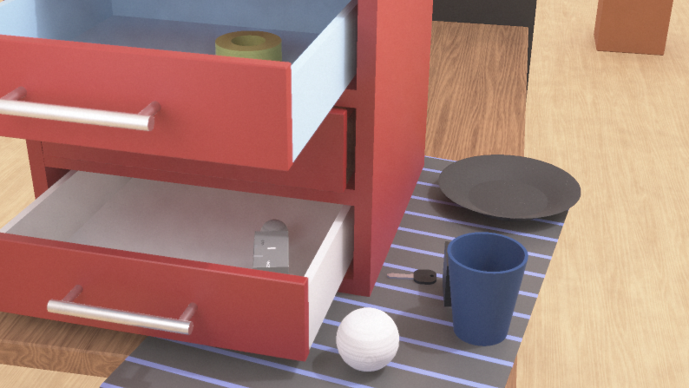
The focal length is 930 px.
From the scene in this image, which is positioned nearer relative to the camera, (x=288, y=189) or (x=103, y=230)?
(x=288, y=189)

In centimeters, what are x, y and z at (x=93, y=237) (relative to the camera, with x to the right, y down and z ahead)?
(-26.1, 4.5, 96.6)

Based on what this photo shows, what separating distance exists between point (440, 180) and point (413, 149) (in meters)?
0.051

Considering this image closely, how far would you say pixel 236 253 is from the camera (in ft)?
3.080

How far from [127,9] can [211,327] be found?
384 mm

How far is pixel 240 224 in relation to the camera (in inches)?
39.10

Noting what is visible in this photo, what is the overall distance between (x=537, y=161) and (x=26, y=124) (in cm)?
64.6

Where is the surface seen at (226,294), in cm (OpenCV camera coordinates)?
(-9.9, 8.4, 77.4)

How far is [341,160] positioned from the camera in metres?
0.834

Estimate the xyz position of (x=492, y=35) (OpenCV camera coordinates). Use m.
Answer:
(0.266, -0.286, 1.661)

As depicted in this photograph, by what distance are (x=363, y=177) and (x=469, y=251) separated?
11.9 cm

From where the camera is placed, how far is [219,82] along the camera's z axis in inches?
25.41

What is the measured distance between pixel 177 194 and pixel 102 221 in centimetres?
9.4

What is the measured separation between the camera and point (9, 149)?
2.723 meters

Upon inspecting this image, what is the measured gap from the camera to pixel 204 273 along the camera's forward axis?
0.770 metres

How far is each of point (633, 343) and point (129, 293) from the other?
137.5cm

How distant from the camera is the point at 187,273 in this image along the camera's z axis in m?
0.775

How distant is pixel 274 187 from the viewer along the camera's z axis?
0.879 metres

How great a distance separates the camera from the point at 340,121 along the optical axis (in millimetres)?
816
